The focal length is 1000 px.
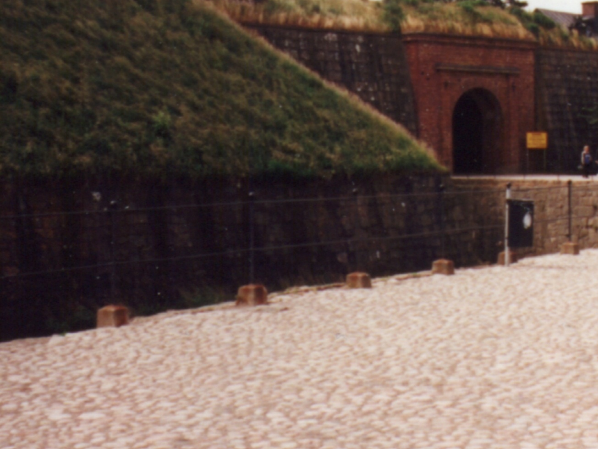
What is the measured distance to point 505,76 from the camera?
32652mm

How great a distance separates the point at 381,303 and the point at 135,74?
11.4m

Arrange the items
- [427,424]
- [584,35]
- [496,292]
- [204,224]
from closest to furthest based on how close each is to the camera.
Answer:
1. [427,424]
2. [496,292]
3. [204,224]
4. [584,35]

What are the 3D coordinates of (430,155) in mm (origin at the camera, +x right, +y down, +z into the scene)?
(3023, -1584, 22536)

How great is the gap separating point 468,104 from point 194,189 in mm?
18823

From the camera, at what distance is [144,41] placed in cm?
2109

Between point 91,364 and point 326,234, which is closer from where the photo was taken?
point 91,364

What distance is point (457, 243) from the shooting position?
79.7 feet

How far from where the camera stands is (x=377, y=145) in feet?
70.1

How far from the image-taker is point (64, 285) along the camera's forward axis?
1533cm

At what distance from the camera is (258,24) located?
2827cm

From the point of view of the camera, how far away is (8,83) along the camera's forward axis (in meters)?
17.2

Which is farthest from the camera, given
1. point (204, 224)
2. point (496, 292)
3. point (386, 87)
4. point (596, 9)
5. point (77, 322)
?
point (596, 9)

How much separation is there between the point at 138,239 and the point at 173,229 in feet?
2.38

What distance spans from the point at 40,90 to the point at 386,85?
593 inches

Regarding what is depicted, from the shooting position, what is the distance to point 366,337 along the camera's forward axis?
26.0ft

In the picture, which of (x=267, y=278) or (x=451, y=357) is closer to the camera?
(x=451, y=357)

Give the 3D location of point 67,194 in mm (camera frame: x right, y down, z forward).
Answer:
(-3584, -488, 15830)

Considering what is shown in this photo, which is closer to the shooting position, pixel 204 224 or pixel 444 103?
pixel 204 224

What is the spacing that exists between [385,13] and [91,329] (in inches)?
949

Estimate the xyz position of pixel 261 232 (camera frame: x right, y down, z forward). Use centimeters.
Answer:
(-66, 12, 1837)

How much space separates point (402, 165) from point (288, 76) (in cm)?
365

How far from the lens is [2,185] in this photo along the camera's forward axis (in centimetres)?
1512
